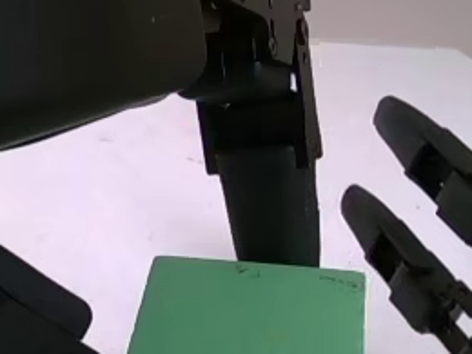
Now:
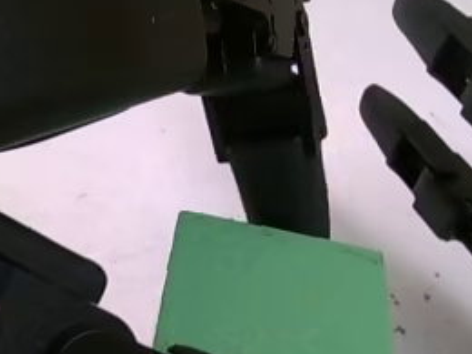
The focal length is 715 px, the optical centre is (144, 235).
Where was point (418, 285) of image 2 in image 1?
out of view
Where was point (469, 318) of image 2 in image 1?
out of view
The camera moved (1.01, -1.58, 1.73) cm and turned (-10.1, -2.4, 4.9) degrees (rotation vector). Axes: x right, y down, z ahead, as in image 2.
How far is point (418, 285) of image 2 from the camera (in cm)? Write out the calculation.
In image 1: out of view, so can't triangulate
Depth by eye ≈ 36.9 cm
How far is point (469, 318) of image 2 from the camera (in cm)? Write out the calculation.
In image 1: out of view, so can't triangulate
Depth by eye ≈ 36.0 cm
